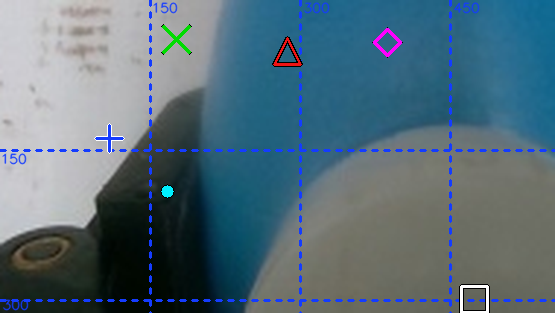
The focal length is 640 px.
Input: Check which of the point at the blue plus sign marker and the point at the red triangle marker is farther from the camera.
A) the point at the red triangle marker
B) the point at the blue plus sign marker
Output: B) the point at the blue plus sign marker
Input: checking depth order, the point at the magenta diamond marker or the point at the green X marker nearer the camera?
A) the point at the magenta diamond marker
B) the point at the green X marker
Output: A) the point at the magenta diamond marker
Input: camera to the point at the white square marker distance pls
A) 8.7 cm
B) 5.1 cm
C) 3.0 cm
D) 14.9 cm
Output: B) 5.1 cm
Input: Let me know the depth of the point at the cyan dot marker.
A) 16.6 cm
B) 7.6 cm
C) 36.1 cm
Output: B) 7.6 cm
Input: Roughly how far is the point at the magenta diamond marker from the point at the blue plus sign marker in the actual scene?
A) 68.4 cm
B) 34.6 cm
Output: B) 34.6 cm
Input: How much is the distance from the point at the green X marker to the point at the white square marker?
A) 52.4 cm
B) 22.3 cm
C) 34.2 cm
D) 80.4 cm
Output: C) 34.2 cm
